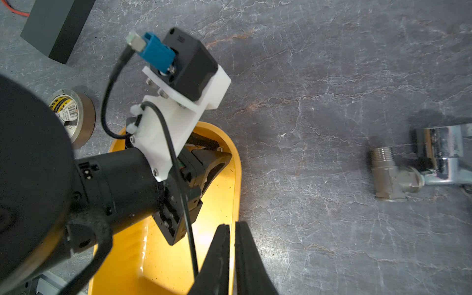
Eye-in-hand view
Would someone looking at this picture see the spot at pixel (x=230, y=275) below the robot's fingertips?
Yes.

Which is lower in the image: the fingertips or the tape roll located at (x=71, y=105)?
The fingertips.

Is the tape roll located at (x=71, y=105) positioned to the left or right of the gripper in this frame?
Left.

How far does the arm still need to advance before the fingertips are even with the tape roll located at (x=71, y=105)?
23.0 cm.

